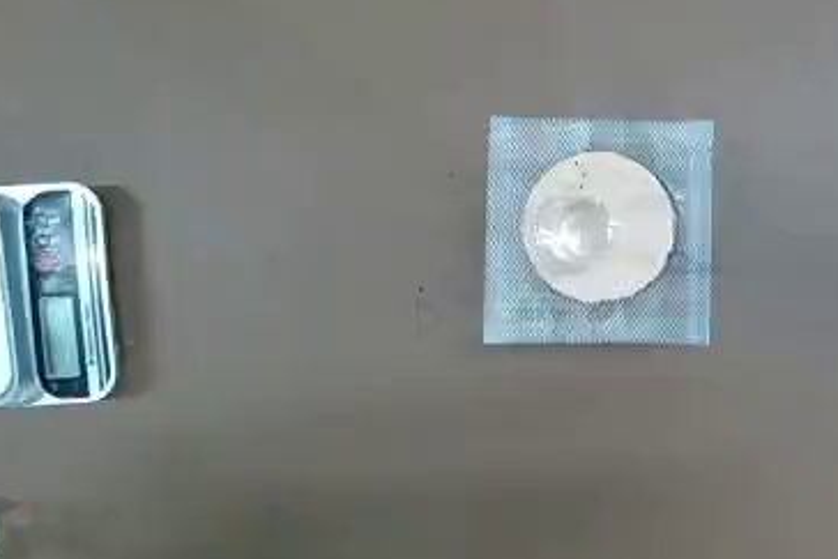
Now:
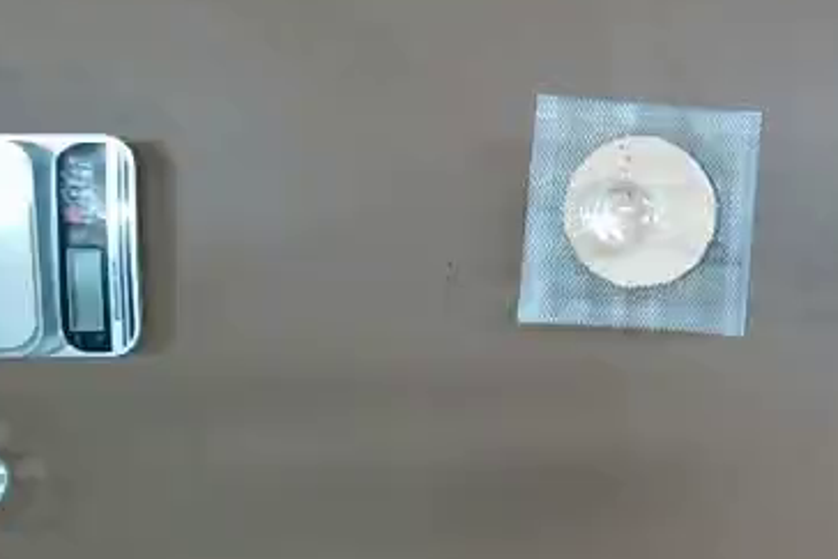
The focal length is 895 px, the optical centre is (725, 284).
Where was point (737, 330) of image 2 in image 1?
[703, 338]
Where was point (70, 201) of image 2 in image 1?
[38, 250]
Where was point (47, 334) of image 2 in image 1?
[23, 384]
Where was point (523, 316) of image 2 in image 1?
[489, 336]
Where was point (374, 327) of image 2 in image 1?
[349, 357]
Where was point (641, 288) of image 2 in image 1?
[604, 302]
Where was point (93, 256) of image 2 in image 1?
[65, 303]
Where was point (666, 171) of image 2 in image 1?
[622, 185]
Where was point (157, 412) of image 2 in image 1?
[139, 454]
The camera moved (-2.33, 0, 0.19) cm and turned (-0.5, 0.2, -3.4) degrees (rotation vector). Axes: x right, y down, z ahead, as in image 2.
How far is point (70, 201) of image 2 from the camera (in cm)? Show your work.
Match in image 1: (38, 250)
Lens distortion: too large to triangulate
Depth: about 58.8 cm
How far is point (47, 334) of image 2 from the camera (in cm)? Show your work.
Match in image 1: (23, 384)
Lens distortion: too large to triangulate
Depth: about 58.5 cm
